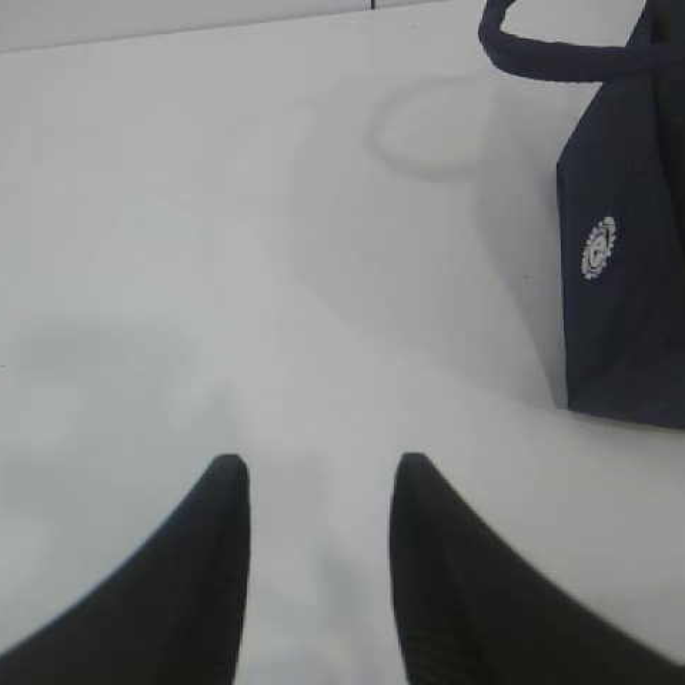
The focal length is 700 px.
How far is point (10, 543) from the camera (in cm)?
36.8
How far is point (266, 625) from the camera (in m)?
0.336
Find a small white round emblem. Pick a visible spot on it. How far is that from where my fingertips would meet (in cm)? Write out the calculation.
Where the fingertips would meet: at (321, 526), depth ≈ 12.0 cm
Small white round emblem: at (598, 247), depth ≈ 37.2 cm
Forward = object depth - fingertip depth = 37.2 - 12.0 = 25.2 cm
Right of the fingertips ≈ 15.2 cm
Down from the fingertips ≈ -7.3 cm
Distance = √(forward² + right² + down²) = √(25.2² + 15.2² + (-7.3)²) = 30.3 cm
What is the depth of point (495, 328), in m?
0.432
